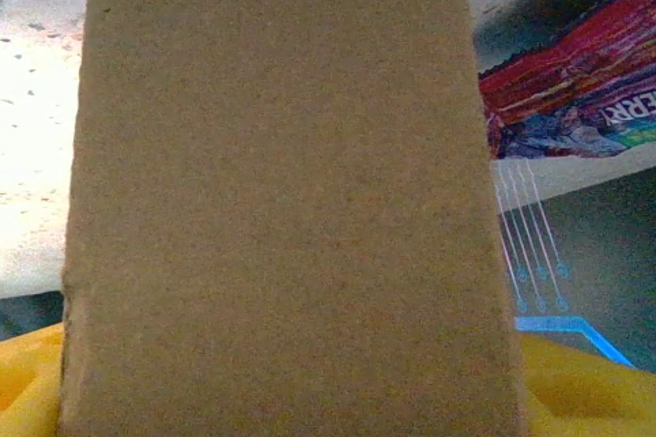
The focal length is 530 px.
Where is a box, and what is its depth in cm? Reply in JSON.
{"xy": [286, 292], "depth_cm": 6.0}
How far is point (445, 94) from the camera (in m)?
0.064
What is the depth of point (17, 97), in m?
0.128
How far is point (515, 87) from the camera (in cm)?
12.9
